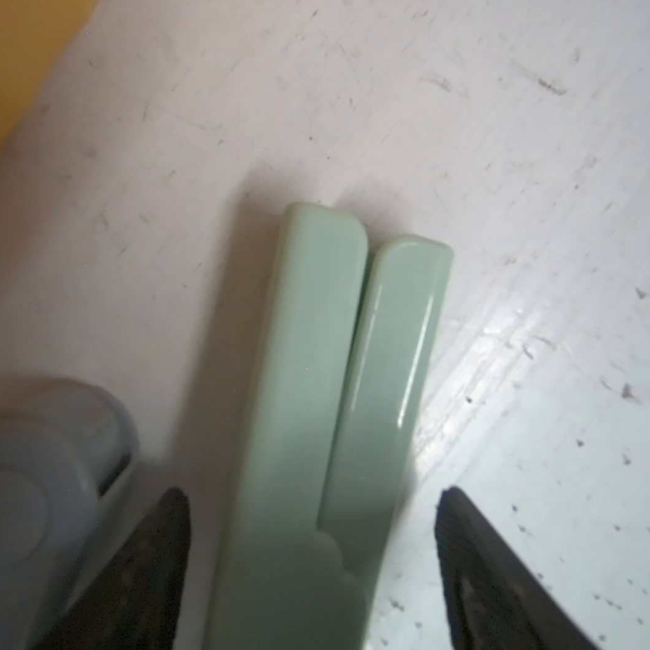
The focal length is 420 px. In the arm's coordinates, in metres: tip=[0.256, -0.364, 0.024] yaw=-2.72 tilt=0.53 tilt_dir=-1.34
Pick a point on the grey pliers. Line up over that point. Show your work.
Grey pliers: at (9, 505)
Spot straight below the gripper: (312, 506)
Gap right in the image ≈ -0.055 m
Gap up in the image ≈ 0.012 m
Image right, in the arm's axes = (cos(yaw), sin(yaw)) = (cos(-2.72), sin(-2.72)) = (-0.912, -0.409)
Image up, in the arm's axes = (-sin(yaw), cos(yaw)) = (0.409, -0.912)
Move = gap right * image right + gap up * image up = -0.055 * (-0.912, -0.409) + 0.012 * (0.409, -0.912) = (0.055, 0.012) m
Goal = tip + move = (0.256, -0.364) + (0.055, 0.012) = (0.311, -0.352) m
Distance to move = sqrt(0.055^2 + 0.012^2) = 0.056 m
Lined up to begin with (within 0.02 m)? 0.056 >= 0.02, so no
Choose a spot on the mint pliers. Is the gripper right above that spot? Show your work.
Mint pliers: at (331, 409)
Spot straight below the gripper: (312, 506)
Gap right in the image ≈ 0.002 m
Gap up in the image ≈ 0.024 m
Image right, in the arm's axes = (cos(yaw), sin(yaw)) = (cos(-2.72), sin(-2.72)) = (-0.912, -0.409)
Image up, in the arm's axes = (-sin(yaw), cos(yaw)) = (0.409, -0.912)
Move = gap right * image right + gap up * image up = 0.002 * (-0.912, -0.409) + 0.024 * (0.409, -0.912) = (0.008, -0.023) m
Goal = tip + move = (0.256, -0.364) + (0.008, -0.023) = (0.264, -0.387) m
Distance to move = sqrt(0.008^2 + (-0.023)^2) = 0.024 m
Lined up (within 0.02 m)? 0.024 >= 0.02, so no
